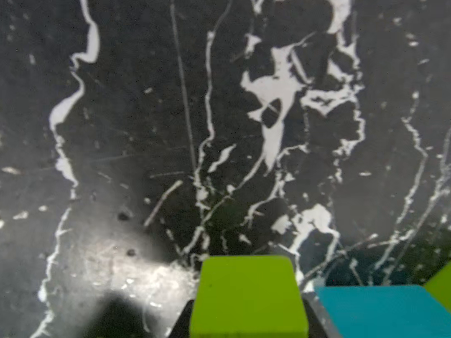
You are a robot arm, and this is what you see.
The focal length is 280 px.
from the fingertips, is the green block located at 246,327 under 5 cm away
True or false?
True.
